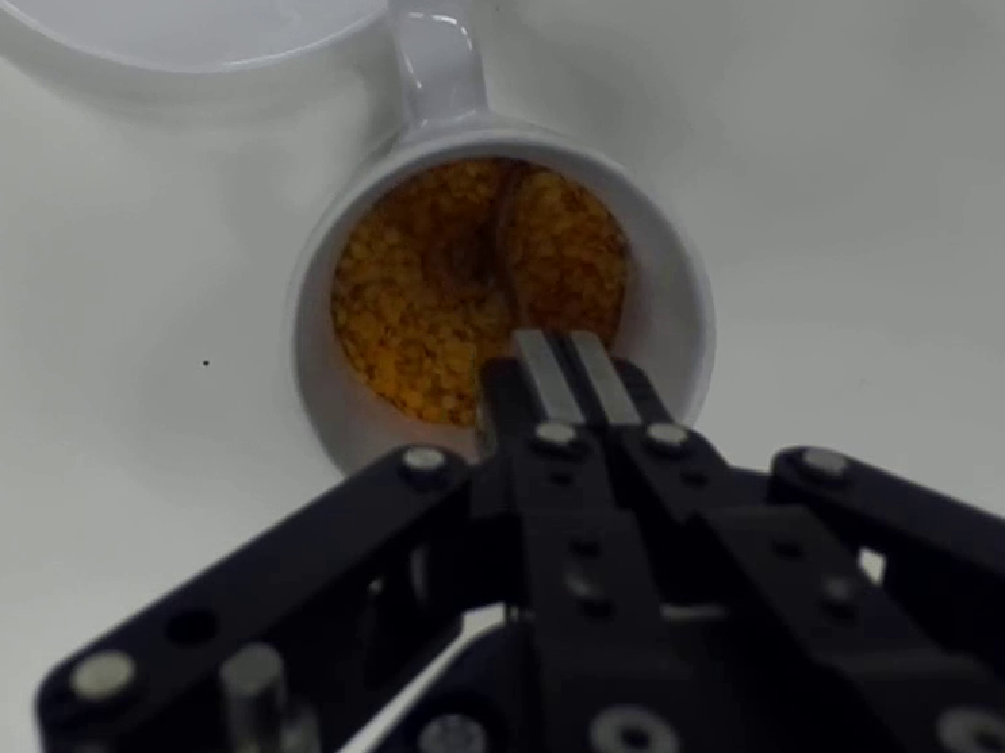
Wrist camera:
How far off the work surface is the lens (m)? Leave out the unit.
0.286

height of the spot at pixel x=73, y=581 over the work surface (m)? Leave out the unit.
0.000

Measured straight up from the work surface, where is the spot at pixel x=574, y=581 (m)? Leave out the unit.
0.205

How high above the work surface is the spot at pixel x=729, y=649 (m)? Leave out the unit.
0.204

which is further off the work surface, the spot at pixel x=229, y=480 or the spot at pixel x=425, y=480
spot at pixel x=425, y=480

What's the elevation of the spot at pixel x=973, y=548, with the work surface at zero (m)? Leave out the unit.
0.189

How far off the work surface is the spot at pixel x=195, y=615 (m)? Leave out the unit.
0.204

